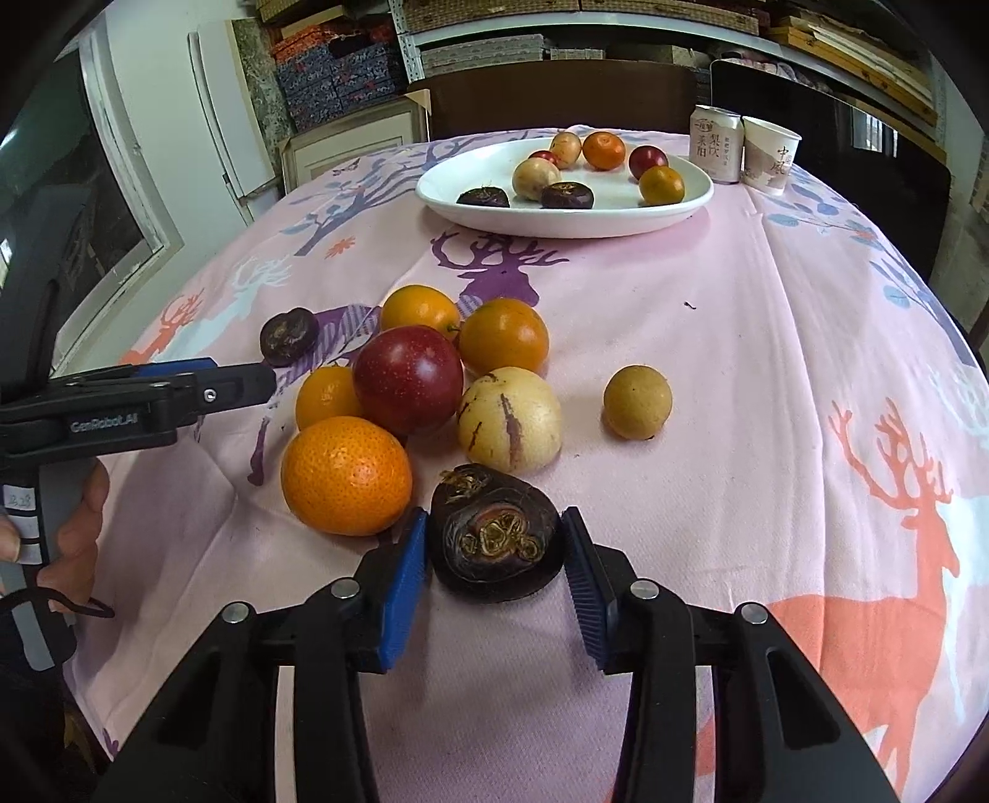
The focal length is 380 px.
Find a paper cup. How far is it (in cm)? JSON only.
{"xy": [767, 163], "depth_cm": 26.3}
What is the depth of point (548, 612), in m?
0.11
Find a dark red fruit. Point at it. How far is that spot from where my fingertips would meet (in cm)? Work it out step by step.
Where the fingertips would meet: at (499, 526), depth ≈ 12.9 cm
Dark red fruit: at (410, 372), depth ≈ 12.1 cm
Ahead = object depth - fingertip depth = 12.1 - 12.9 = -0.8 cm
Right of the fingertips ≈ -2.9 cm
Down from the fingertips ≈ -5.2 cm
Straight-line distance = √(ahead² + right² + down²) = √((-0.8)² + (-2.9)² + (-5.2)²) = 6.0 cm
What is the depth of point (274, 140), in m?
1.02
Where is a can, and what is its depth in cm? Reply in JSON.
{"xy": [716, 129], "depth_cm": 26.5}
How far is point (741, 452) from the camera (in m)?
0.13
